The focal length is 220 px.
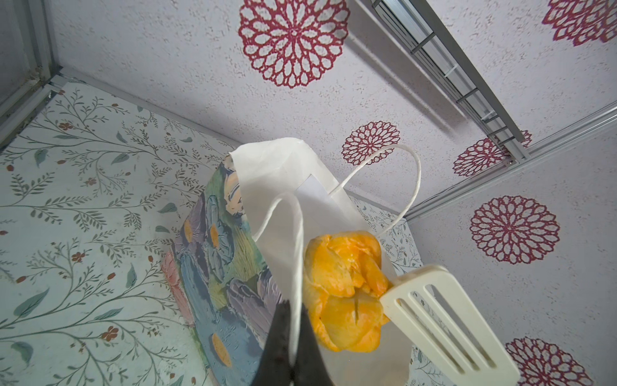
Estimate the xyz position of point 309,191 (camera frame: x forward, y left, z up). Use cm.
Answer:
(26.2, -2.1, -0.1)

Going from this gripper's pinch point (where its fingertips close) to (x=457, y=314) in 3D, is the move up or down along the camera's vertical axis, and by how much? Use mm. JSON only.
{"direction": "down", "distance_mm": 23}

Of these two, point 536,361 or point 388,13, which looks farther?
point 536,361

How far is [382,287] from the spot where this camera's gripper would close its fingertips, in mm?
86

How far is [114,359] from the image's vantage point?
0.877 feet

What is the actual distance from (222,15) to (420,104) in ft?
1.600

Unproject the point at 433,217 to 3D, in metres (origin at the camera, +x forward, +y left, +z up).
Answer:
(0.906, -0.596, -0.104)

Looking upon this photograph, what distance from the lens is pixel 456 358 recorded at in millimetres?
144

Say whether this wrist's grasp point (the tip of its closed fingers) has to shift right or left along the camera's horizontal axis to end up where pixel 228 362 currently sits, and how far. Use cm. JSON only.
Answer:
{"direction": "left", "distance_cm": 6.1}

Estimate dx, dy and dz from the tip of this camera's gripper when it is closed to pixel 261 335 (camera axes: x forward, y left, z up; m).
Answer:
(0.052, 0.020, -0.041)

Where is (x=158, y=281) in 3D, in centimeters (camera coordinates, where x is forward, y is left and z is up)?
(33.1, 20.4, -13.0)

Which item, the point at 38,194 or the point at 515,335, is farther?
the point at 515,335

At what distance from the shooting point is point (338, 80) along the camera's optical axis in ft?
1.604

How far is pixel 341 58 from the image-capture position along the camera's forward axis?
45.1cm

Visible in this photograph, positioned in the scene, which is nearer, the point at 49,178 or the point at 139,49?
the point at 49,178

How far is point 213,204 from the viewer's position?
0.177 m

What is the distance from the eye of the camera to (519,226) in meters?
0.681

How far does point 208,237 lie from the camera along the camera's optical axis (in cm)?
18.9

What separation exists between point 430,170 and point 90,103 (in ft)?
3.110

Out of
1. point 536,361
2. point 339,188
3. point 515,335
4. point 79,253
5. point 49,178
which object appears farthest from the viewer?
point 515,335

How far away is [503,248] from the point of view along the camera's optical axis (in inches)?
27.54

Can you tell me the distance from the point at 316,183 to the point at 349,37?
0.329 meters

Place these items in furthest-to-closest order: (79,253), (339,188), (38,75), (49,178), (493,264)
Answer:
(493,264) > (38,75) > (49,178) > (79,253) > (339,188)

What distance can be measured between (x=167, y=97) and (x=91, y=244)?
0.329 metres

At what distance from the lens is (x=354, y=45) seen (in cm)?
43.2

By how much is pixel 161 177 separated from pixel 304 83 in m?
0.352

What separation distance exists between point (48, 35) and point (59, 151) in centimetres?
21.3
